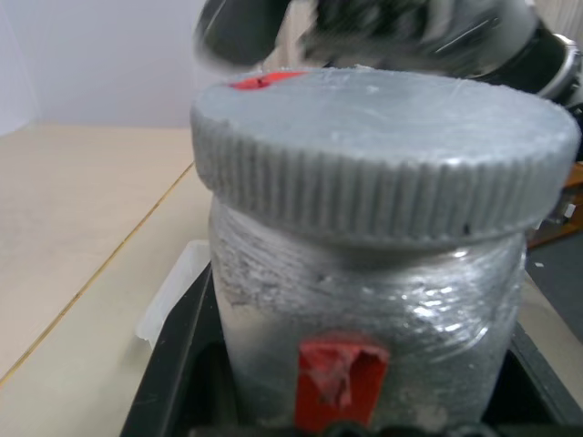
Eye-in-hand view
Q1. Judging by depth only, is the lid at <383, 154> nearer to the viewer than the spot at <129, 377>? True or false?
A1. true

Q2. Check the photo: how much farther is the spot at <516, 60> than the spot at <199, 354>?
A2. 17.6 cm

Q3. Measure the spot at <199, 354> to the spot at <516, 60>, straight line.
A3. 27.3 cm

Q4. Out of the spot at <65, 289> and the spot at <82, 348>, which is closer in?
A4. the spot at <82, 348>

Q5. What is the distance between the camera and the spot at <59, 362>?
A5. 23.1 cm

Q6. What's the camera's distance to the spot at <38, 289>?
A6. 28.8 cm

